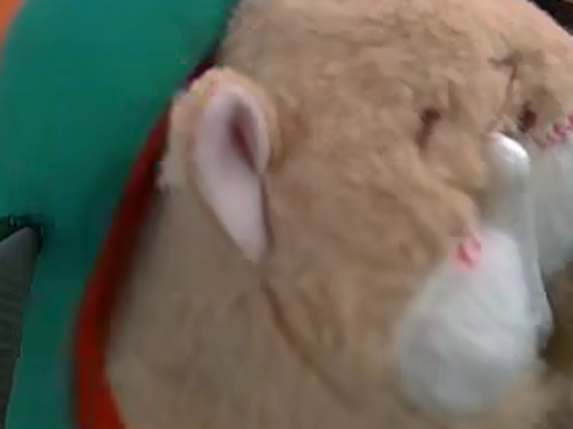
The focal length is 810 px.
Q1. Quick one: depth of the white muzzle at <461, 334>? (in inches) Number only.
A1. 3.4

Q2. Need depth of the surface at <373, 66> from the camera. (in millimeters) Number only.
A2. 93

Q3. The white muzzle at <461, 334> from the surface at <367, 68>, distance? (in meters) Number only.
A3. 0.032

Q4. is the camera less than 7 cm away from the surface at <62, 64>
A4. No

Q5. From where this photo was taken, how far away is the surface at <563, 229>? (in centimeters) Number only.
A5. 9.8

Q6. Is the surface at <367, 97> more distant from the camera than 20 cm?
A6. No

